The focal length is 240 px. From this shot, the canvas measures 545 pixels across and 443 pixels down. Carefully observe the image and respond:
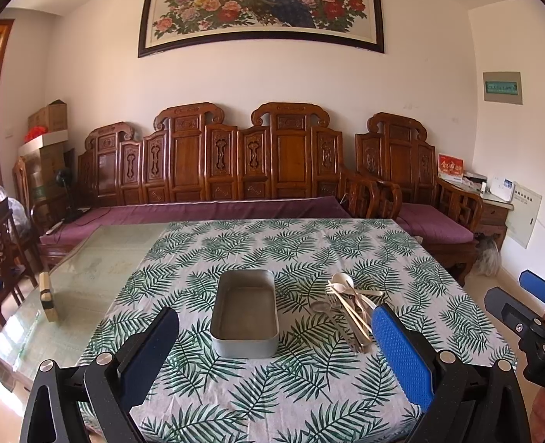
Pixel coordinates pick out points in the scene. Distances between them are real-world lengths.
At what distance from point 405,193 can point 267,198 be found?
1.017 m

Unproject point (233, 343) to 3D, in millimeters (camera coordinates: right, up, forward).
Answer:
(-65, -201, 354)

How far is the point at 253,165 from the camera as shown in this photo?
1542 mm

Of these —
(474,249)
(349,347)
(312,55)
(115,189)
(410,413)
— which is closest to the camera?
(410,413)

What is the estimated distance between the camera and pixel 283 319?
0.469 m

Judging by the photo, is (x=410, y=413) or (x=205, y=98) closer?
(x=410, y=413)

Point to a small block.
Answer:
[47,296]

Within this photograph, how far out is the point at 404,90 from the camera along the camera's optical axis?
1413mm

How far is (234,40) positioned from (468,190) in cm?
192.0

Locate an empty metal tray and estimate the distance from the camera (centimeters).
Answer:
[244,313], 48.0 centimeters

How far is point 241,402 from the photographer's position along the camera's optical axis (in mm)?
290

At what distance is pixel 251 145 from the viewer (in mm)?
1525

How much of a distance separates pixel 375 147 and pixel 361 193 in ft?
1.896

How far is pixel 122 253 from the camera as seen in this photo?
70.3 cm

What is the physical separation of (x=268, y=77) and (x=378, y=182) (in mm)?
1006

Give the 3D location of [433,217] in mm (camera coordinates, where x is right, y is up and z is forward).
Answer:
(1034, 49, 1280)

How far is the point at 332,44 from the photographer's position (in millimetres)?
1314

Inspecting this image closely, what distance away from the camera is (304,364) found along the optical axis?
36.1 cm

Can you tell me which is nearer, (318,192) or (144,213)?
(144,213)
